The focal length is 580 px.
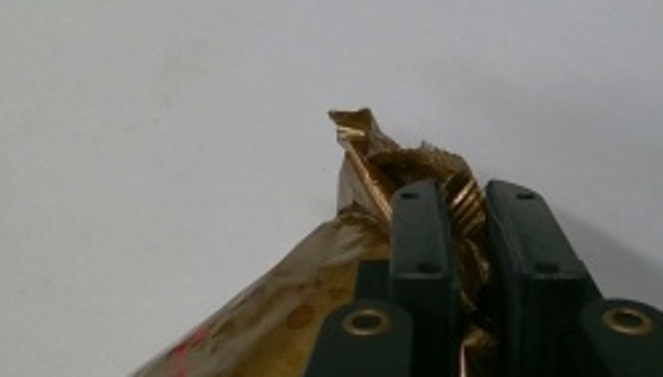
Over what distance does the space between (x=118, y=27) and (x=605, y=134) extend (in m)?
0.20

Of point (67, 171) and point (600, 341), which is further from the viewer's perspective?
point (67, 171)

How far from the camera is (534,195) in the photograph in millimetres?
101

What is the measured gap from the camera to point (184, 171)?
20.7cm

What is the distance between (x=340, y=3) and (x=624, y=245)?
135mm

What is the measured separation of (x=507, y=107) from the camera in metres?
0.17

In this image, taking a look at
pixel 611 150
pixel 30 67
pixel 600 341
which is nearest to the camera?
pixel 600 341

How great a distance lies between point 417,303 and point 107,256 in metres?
0.15

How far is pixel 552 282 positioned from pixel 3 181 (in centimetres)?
22.8

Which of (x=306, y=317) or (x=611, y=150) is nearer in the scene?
(x=306, y=317)

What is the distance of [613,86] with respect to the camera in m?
0.16

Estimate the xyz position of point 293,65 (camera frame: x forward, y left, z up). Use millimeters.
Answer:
(210, 13, 44)

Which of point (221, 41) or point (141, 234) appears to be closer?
point (141, 234)

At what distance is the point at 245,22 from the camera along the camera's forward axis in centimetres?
23.0

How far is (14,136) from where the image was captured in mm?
251

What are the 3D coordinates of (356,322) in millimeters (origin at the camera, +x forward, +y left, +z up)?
(71, -3, -17)

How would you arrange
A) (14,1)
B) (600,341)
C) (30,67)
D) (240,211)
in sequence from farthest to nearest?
(14,1), (30,67), (240,211), (600,341)

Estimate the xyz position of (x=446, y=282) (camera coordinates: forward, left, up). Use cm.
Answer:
(7.5, -1.5, -1.2)

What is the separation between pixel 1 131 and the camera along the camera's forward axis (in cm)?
25.6

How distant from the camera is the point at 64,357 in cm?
19.0

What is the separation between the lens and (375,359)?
63mm

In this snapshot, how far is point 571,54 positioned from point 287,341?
0.415ft

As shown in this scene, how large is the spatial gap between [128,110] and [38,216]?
0.163 ft
